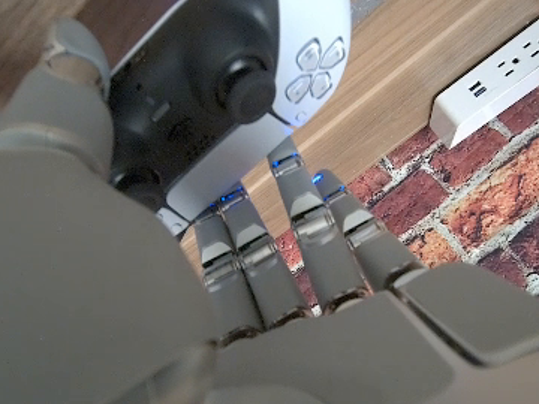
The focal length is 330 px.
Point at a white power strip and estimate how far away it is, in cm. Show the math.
Location: (518, 68)
Endpoints: (483, 60), (514, 100)
Size in the image = √((514 − 483)² + (100 − 60)²) = 51 px
True size ≈ 5.8 cm
Depth = focal length × true size / size in the image = 330 × 5.8 / 51 = 37.5 cm
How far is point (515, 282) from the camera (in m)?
0.408
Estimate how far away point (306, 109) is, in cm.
12.2
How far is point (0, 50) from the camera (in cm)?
14.3
